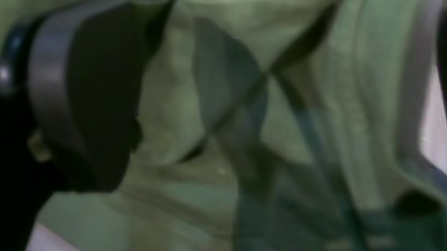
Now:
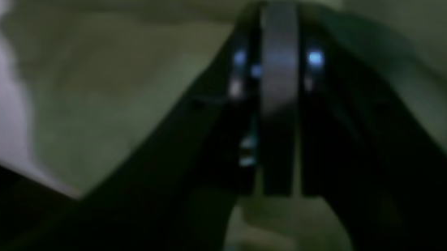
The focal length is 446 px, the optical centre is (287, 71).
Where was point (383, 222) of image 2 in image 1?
on the gripper
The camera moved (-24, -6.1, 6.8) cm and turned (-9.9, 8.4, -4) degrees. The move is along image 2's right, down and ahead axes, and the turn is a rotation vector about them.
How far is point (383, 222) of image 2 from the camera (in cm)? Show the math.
Match in image 1: it moves with the camera, so can't triangulate
Depth ≈ 6.8 cm
